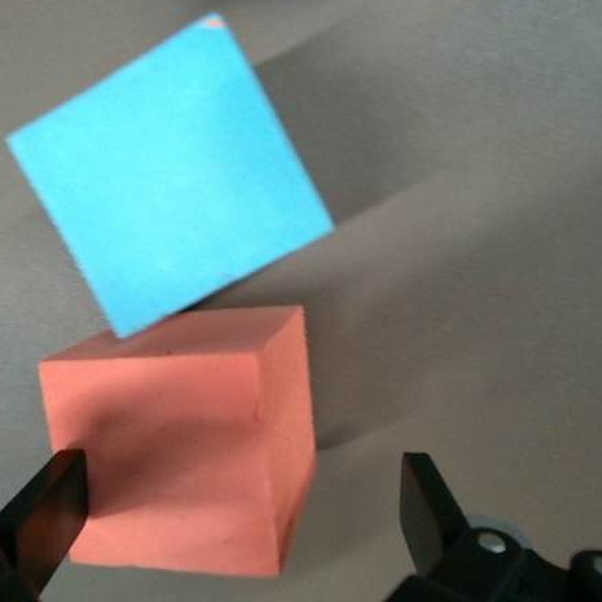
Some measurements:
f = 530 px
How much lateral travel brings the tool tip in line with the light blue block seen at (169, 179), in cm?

1.6 to the left

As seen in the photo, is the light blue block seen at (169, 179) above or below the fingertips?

above

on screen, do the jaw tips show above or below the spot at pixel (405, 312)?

below

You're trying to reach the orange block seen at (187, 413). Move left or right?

left

